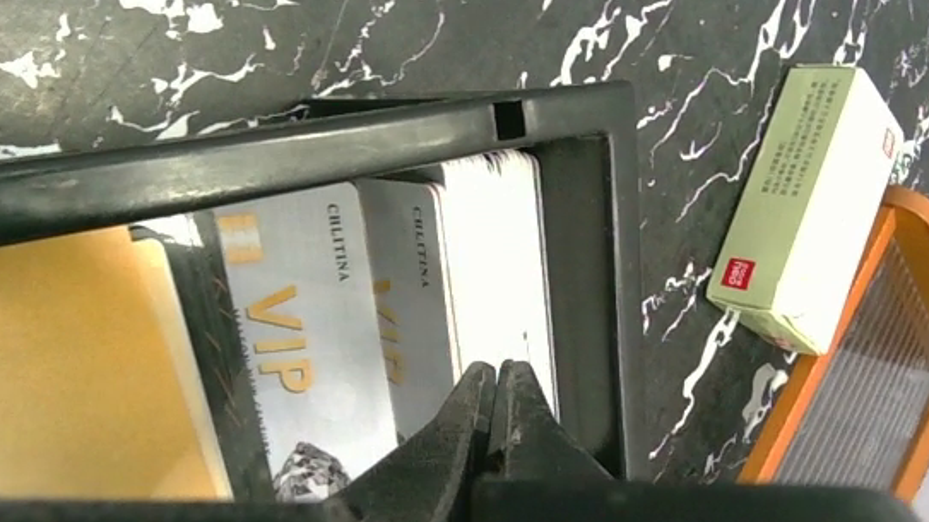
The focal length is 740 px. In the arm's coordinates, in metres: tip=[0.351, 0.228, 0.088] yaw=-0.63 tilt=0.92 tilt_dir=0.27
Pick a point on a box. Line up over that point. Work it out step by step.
Box: pixel (798, 233)
Spot straight below the gripper: (416, 344)
Gap right in the image ~ 0.185 m
Gap up in the image ~ 0.009 m
Image right, in the arm's axes = (cos(yaw), sin(yaw)) = (cos(-0.63), sin(-0.63)) = (0.808, -0.589)
Image up, in the arm's axes = (-sin(yaw), cos(yaw)) = (0.589, 0.808)
Move = gap right * image right + gap up * image up = 0.185 * (0.808, -0.589) + 0.009 * (0.589, 0.808) = (0.155, -0.102) m
Goal = tip + move = (0.351, 0.228) + (0.155, -0.102) = (0.506, 0.126) m
Length of the move = sqrt(0.155**2 + (-0.102)**2) = 0.186 m
Lined up to begin with (within 0.02 m)? 0.186 >= 0.02, so no
